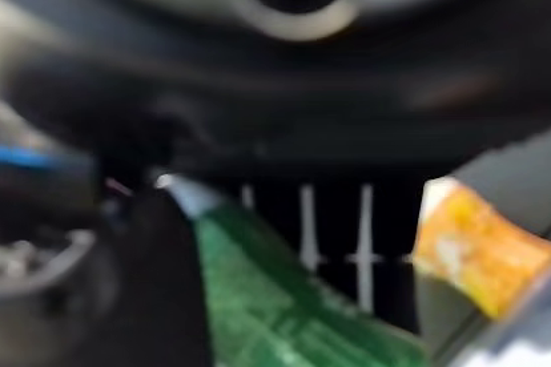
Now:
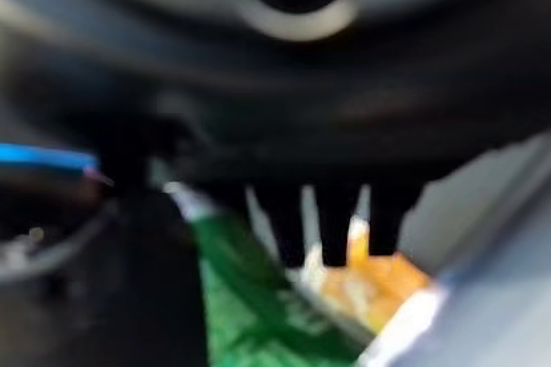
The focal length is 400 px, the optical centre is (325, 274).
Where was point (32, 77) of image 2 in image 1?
on the gripper
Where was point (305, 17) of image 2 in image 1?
on the gripper
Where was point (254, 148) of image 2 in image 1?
on the gripper
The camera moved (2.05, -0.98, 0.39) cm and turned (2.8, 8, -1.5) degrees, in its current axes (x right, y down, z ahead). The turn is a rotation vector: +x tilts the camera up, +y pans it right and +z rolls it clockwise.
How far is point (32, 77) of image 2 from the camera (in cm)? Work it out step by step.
Same point in image 1: it moves with the camera, so can't triangulate
Estimated depth ≈ 4.8 cm
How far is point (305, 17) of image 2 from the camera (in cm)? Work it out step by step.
Same point in image 1: it moves with the camera, so can't triangulate
Estimated depth ≈ 4.5 cm
